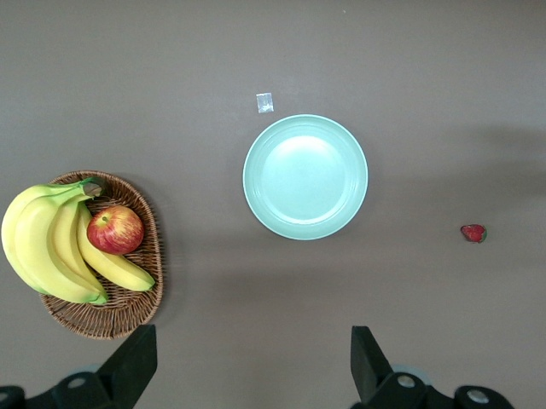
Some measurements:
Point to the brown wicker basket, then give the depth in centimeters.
[141, 311], 55.3 centimetres
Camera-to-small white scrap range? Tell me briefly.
52.9 centimetres, roughly.
